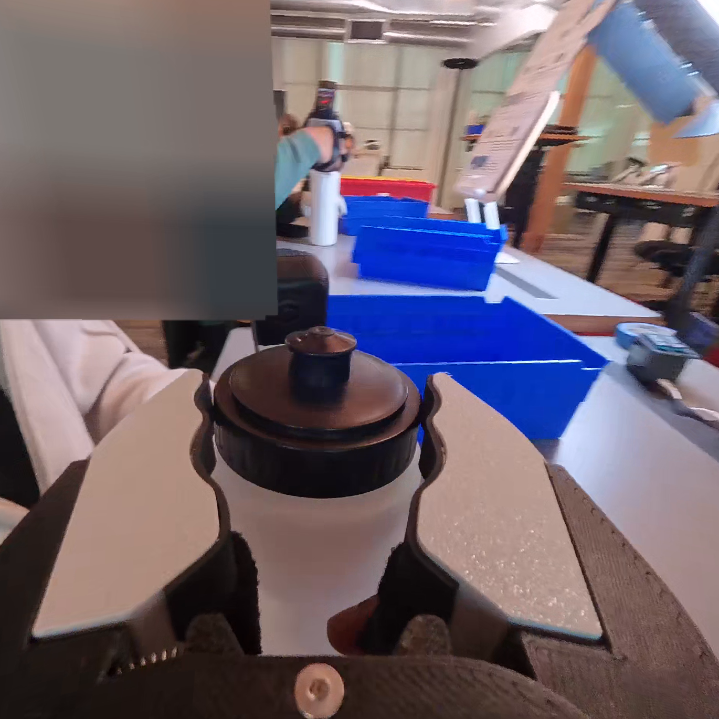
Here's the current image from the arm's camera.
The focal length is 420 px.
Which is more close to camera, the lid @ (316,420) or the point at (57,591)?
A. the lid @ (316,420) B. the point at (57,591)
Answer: B
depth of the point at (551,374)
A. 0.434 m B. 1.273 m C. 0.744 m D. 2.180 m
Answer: A
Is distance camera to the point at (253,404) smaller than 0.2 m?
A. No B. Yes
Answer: B
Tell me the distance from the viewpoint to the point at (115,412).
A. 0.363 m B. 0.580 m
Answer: A
